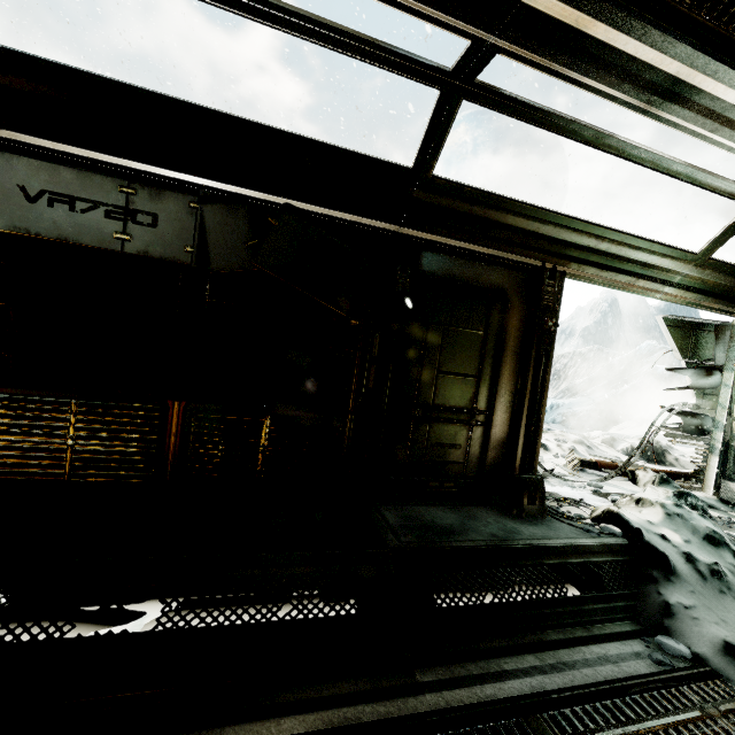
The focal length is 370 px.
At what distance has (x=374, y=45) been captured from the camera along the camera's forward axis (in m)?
2.51

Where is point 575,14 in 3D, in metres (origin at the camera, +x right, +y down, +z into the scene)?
(1.19, -2.02, 2.11)

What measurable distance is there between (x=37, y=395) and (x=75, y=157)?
1896 mm

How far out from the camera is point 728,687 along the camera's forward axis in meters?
2.56

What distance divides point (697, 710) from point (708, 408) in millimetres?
5149

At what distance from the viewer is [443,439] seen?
13.3 ft

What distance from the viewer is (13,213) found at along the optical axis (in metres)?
2.79

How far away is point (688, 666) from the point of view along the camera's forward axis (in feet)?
8.73

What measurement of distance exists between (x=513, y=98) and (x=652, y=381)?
1986 cm

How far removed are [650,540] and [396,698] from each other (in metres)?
3.01

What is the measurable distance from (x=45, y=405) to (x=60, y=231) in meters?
1.40

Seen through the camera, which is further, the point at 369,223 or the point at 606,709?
the point at 369,223

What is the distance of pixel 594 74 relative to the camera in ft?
8.20

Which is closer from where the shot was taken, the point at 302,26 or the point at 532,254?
the point at 302,26

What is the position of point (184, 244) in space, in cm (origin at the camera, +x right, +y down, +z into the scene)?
(-156, -105, 314)

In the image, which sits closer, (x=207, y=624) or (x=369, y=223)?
(x=207, y=624)

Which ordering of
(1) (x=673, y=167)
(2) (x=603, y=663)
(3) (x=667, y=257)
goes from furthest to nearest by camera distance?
(3) (x=667, y=257), (1) (x=673, y=167), (2) (x=603, y=663)

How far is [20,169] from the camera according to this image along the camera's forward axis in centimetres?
278

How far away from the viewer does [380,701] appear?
83.3 inches

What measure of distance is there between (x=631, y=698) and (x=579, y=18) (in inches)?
164

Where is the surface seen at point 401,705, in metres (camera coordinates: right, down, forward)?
(0.19, 1.94, 2.11)

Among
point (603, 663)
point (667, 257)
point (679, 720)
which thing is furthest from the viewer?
point (667, 257)

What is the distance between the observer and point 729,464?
5324mm
